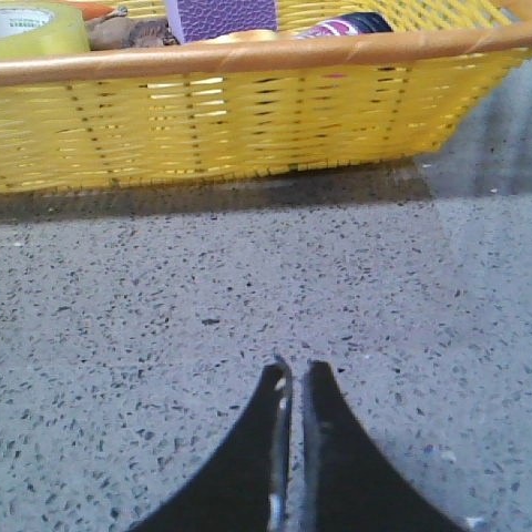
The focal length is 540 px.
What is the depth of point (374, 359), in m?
0.176
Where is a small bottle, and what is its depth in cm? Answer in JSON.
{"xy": [357, 22], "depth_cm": 26.5}
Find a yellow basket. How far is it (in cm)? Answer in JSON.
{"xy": [234, 110], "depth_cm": 21.0}
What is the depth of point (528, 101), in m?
0.334
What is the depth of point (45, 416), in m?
0.162
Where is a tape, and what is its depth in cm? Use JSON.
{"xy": [34, 33], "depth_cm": 27.9}
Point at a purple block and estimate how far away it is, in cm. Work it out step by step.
Pixel: (194, 19)
Edge pixels: (170, 21), (276, 21)
Apparent size = 276 − 170 = 106 px
Physical size ≈ 6.5 cm
Depth = focal length × physical size ÷ apparent size = 540 × 6.5 ÷ 106 = 33.1 cm
